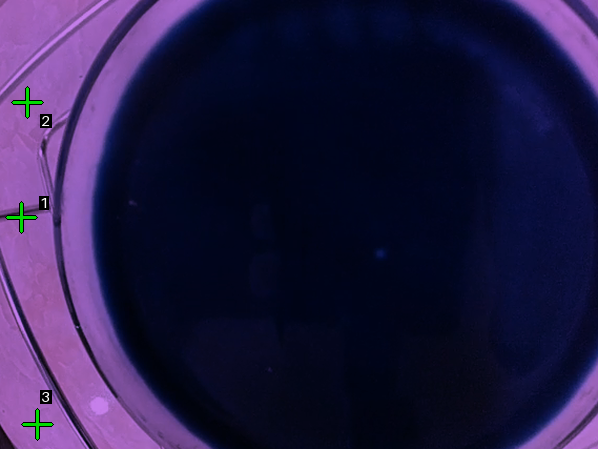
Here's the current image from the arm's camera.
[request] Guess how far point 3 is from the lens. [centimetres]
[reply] It's about 19.9 cm away.
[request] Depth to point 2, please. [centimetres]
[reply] It's about 16.9 cm away.
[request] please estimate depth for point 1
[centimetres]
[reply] Estimated at 17.8 cm.
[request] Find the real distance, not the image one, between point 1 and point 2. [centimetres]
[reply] I get 6.8 cm.
